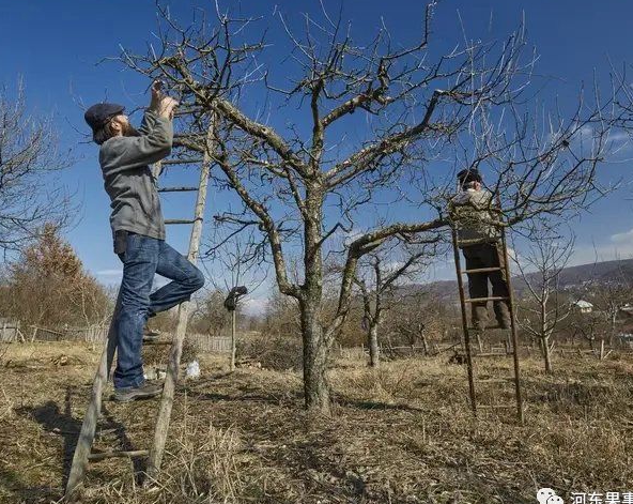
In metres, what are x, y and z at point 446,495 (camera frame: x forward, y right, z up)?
(2.54, 0.74, -1.38)

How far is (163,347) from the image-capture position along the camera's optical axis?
1547cm

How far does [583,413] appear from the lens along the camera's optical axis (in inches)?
204

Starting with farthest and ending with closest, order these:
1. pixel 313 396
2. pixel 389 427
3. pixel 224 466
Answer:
pixel 313 396
pixel 389 427
pixel 224 466

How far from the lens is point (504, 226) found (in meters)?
4.97

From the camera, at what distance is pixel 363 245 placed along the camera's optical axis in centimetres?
550

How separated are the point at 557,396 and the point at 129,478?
5930mm

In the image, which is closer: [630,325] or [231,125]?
[231,125]

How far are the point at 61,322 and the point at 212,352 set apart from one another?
9931 millimetres

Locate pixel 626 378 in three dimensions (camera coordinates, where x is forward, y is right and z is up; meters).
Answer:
(10.00, 6.91, -2.82)

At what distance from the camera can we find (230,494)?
2.28m

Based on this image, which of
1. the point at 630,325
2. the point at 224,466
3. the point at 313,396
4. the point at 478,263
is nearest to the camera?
the point at 224,466

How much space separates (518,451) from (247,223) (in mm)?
4253

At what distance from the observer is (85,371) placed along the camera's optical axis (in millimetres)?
9567

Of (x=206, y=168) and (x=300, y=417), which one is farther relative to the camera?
(x=300, y=417)

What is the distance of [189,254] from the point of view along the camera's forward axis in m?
3.16

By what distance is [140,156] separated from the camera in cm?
287

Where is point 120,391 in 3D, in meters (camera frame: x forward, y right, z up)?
(2.78, -1.21, -0.86)

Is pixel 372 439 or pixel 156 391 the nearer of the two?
pixel 156 391

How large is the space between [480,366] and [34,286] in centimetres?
2643

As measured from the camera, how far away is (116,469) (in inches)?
109

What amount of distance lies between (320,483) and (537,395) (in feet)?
18.3

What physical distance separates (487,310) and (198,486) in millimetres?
4695
